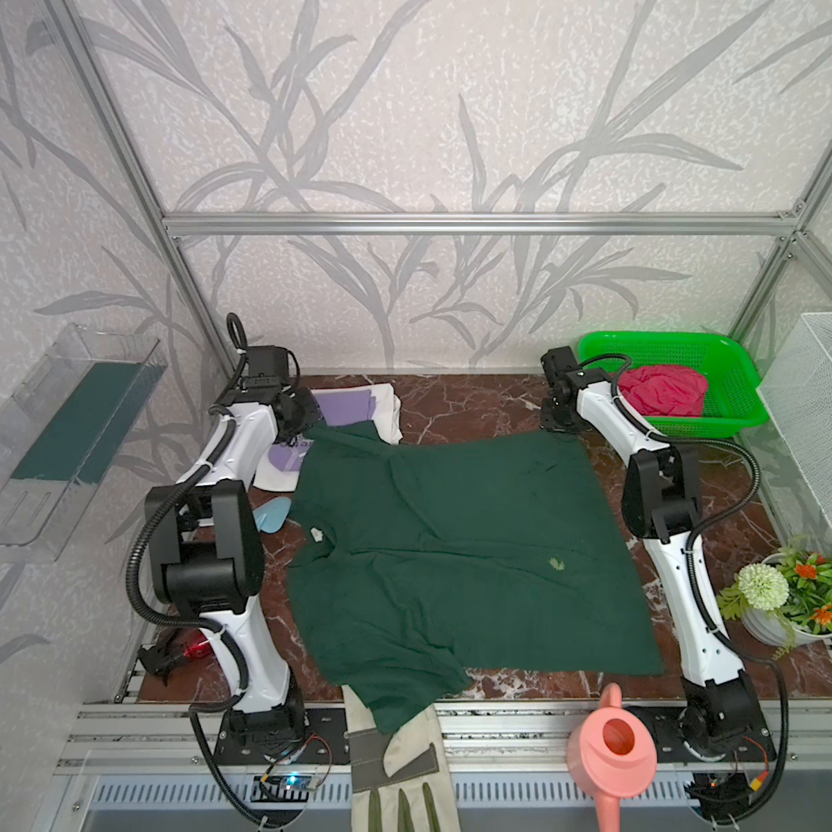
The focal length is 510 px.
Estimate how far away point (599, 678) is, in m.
0.807
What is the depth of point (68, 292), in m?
0.768
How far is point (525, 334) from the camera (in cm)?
121.1
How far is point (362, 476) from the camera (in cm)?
101.7
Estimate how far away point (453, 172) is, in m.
0.926
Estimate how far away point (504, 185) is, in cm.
94.7
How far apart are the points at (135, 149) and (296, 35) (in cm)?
34.4
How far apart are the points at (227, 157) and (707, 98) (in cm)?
81.8
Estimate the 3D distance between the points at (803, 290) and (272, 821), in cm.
125.9
